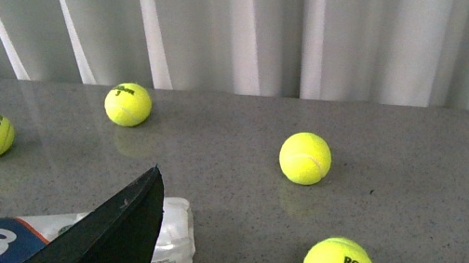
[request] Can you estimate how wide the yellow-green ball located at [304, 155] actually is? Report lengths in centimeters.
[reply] 6.4 cm
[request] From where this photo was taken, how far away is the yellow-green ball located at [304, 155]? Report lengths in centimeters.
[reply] 45.3 cm
